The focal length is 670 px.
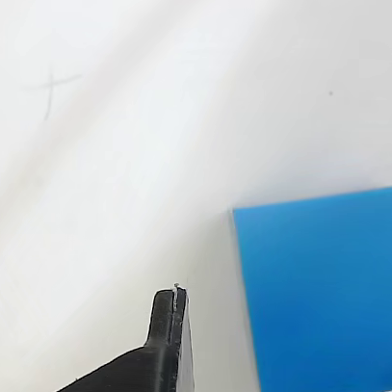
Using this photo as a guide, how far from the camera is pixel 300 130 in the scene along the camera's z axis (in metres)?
0.22

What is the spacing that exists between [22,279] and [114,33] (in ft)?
0.29

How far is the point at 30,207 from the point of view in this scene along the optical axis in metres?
0.22

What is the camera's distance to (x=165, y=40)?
0.22 m

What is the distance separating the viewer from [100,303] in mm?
215

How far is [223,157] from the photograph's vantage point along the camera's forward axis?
217mm

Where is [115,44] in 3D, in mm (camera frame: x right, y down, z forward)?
(-28, -51, 218)

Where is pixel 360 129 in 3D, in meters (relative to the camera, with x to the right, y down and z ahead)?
(0.055, -0.022, 0.218)

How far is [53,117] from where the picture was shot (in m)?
0.22

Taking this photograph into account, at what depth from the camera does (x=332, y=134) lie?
21.7 cm

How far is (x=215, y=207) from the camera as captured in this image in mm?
216

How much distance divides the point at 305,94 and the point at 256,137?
0.072 ft

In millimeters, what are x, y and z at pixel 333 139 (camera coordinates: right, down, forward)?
(46, -19, 217)

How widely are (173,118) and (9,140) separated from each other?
0.186ft

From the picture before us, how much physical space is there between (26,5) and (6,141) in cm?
4.9

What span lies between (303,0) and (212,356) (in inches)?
4.92

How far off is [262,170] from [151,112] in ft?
0.14

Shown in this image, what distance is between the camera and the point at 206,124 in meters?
0.22
